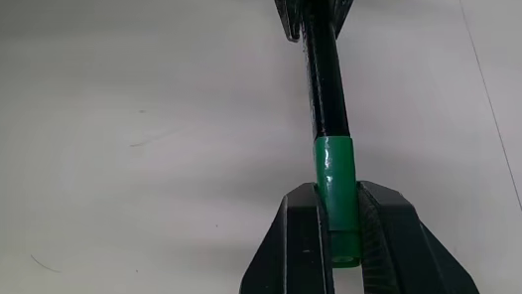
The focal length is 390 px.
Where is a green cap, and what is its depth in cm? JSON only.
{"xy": [335, 196], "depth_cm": 9.5}
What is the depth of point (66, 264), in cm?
16.6
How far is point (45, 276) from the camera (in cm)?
16.2
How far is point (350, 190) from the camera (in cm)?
9.6
